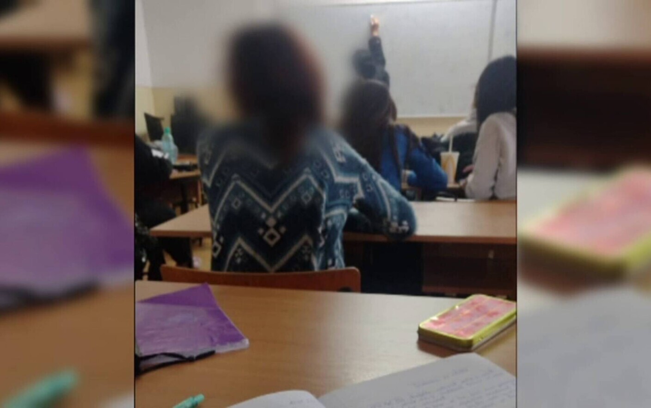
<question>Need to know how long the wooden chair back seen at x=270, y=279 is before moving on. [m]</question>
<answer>0.44</answer>
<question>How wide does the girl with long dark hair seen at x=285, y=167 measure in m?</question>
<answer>0.41</answer>
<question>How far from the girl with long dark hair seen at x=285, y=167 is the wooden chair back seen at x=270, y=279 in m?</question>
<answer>0.39</answer>
